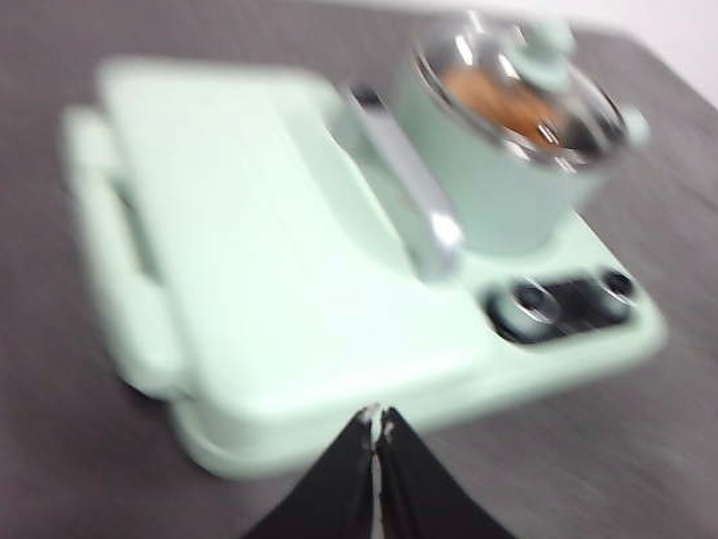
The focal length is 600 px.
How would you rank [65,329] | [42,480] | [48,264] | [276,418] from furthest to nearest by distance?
[48,264] → [65,329] → [42,480] → [276,418]

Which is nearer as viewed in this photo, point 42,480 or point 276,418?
point 276,418

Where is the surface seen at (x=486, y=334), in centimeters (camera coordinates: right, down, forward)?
(7.2, 3.7, 33.4)

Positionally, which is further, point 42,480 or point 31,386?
point 31,386

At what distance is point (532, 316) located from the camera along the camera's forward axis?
363mm

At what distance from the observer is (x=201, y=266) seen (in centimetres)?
30.1

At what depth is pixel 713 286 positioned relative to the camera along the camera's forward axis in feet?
1.952

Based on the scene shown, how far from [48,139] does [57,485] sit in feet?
0.888

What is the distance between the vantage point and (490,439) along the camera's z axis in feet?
1.274

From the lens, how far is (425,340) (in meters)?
0.312

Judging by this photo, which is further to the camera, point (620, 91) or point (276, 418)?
point (620, 91)

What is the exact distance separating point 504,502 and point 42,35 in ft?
1.758

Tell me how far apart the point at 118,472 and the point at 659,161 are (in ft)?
2.322

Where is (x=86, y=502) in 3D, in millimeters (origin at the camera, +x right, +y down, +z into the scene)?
(-132, 113, 294)

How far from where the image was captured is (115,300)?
0.947ft

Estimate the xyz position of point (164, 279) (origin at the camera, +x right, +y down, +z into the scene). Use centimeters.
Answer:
(-9.4, 0.5, 29.5)

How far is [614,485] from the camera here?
0.392 m

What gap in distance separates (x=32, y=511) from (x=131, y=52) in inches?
16.71

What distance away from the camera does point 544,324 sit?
369 millimetres

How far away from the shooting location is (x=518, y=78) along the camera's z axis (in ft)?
1.319

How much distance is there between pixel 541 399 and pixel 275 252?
0.227 metres

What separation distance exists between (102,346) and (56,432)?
0.185 ft

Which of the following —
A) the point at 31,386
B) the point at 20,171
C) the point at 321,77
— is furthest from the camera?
the point at 321,77
